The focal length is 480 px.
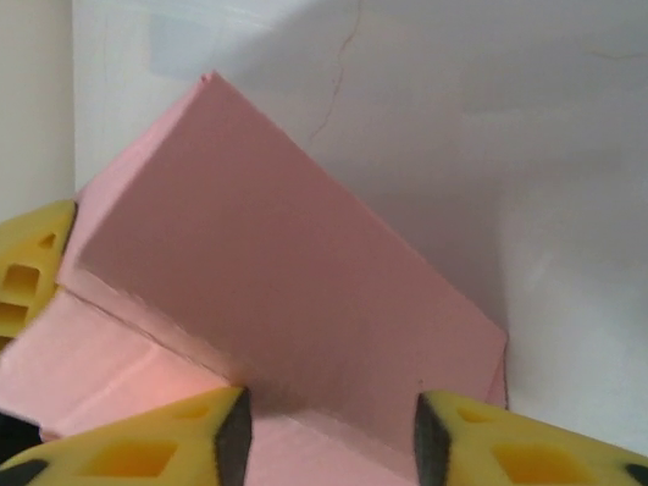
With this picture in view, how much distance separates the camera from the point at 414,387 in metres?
0.107

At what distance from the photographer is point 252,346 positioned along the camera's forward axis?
0.275 feet

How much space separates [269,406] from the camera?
0.296 ft

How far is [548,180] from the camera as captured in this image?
11.8 cm

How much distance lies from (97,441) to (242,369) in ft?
0.081

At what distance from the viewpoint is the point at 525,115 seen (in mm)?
122

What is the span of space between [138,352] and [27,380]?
31mm

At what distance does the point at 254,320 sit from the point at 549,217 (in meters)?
0.079

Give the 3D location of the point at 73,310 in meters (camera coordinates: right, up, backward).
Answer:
(-0.042, -0.011, -0.080)

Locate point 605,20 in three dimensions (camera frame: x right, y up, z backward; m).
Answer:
(0.063, 0.050, -0.106)

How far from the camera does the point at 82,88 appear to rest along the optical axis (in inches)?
24.53

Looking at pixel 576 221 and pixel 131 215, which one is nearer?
pixel 131 215

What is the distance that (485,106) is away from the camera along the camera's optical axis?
5.20 inches

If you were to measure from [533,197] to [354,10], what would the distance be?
101 millimetres

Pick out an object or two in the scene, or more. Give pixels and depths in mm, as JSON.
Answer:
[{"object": "paper box", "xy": [280, 264], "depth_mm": 89}]

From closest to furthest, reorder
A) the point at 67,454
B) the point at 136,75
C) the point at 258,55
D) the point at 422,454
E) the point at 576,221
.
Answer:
the point at 67,454
the point at 422,454
the point at 576,221
the point at 258,55
the point at 136,75

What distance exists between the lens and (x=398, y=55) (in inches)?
6.22
